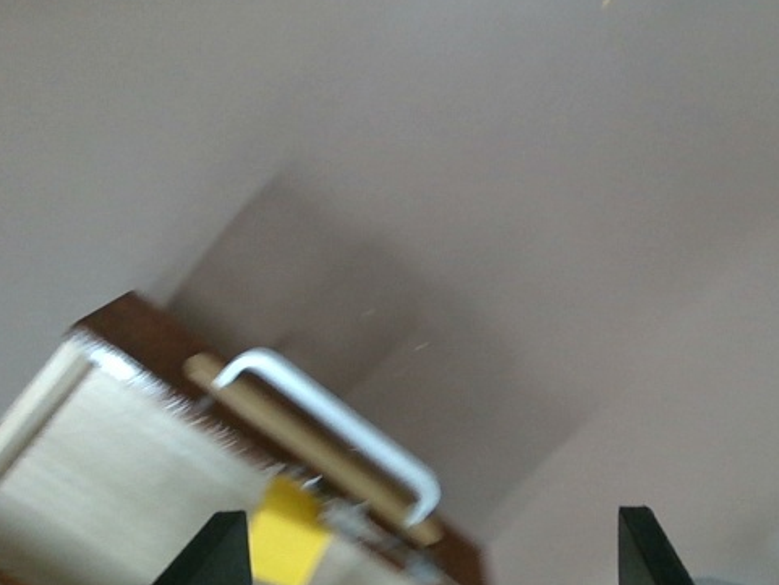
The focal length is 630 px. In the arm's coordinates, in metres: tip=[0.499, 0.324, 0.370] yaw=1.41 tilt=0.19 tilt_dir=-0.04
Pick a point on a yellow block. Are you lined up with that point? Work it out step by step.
Yellow block: at (287, 533)
Going straight down, the gripper lands at: (448, 230)
Offset right in the image ≈ -0.102 m
Offset up in the image ≈ -0.152 m
Image right, in the arm's axes = (cos(yaw), sin(yaw)) = (cos(1.41), sin(1.41)) = (0.160, 0.987)
Image up, in the arm's axes = (-sin(yaw), cos(yaw)) = (-0.987, 0.160)
Move = offset right × image right + offset up × image up = -0.102 × (0.160, 0.987) + (-0.152) × (-0.987, 0.160) = (0.134, -0.125) m
Goal = tip + move = (0.499, 0.324) + (0.134, -0.125) = (0.633, 0.199) m
Distance to move = √(0.134² + (-0.125)²) = 0.183 m
Lined up (within 0.02 m)? 0.183 ≥ 0.02, so no
